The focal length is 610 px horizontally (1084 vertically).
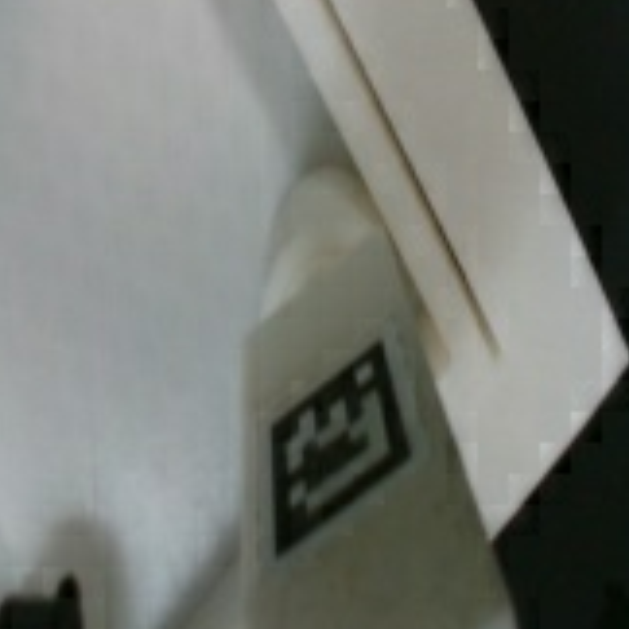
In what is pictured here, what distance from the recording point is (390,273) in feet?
0.355

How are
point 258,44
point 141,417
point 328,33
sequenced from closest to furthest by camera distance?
point 328,33 → point 258,44 → point 141,417

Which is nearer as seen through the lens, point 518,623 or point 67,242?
point 67,242

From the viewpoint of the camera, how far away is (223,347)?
0.539 ft

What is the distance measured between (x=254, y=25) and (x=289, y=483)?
0.256ft

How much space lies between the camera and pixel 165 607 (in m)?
0.181

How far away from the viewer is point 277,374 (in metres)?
0.107

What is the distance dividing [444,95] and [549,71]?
0.042m

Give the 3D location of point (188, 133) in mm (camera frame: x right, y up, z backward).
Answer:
(-32, 25, -152)

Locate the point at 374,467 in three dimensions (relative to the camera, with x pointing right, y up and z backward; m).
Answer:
(0.008, -0.012, -0.083)

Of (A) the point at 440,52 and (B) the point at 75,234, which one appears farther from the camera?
(B) the point at 75,234

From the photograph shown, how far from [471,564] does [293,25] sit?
0.076 metres

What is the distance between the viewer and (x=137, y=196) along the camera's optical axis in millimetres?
156

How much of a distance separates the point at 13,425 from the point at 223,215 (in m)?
0.070

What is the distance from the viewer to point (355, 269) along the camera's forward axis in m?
0.114

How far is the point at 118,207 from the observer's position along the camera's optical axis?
0.157m

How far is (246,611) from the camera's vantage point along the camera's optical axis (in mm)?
81

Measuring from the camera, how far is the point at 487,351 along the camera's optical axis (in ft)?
0.443

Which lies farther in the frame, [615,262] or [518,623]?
[518,623]

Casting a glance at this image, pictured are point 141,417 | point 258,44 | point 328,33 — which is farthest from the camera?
point 141,417

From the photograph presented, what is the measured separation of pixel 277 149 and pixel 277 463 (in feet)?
0.226

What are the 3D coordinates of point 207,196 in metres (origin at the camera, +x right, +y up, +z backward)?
(-0.027, 0.017, -0.156)
